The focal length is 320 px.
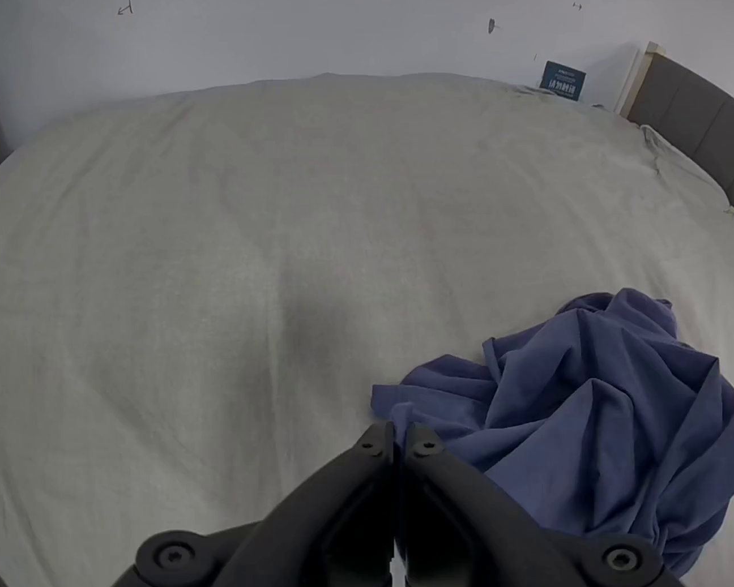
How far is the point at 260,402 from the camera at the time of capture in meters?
0.201

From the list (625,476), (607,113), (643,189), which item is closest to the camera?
(625,476)

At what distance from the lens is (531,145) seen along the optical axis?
0.470 meters

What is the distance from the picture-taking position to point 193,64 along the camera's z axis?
62.8cm

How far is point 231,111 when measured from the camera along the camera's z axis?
50.3cm

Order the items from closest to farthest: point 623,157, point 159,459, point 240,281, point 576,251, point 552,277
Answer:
point 159,459
point 240,281
point 552,277
point 576,251
point 623,157

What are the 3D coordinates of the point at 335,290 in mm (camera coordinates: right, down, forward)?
(-25, -2, 259)

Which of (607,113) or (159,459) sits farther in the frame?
(607,113)

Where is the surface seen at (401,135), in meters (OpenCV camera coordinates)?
(0.049, -0.240, 0.446)

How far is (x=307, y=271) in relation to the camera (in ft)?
0.882

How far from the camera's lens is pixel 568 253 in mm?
307

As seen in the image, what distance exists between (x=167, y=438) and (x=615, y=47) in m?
1.407

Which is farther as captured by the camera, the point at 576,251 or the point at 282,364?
the point at 576,251

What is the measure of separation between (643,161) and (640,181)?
0.148 m

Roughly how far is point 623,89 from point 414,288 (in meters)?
1.240

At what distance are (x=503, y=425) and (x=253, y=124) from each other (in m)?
0.530

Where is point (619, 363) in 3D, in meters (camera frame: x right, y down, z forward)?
(0.166, 0.048, 0.165)

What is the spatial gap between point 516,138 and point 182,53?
839 mm

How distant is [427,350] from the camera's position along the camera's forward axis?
0.760 ft

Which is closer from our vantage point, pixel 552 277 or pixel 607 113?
pixel 552 277

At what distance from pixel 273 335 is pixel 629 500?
0.273 meters

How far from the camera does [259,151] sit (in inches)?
15.56

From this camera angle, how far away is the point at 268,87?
601 millimetres
